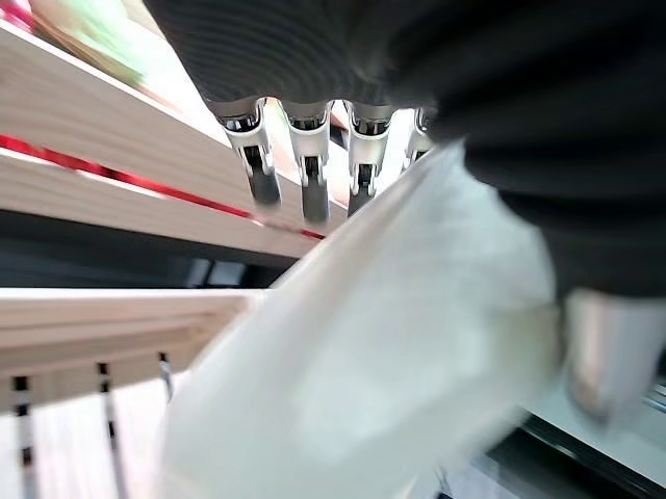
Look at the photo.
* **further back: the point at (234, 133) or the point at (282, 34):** the point at (234, 133)
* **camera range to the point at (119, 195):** 30.2 centimeters
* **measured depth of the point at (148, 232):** 35.3 centimeters
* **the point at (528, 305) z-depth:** 8.6 centimeters
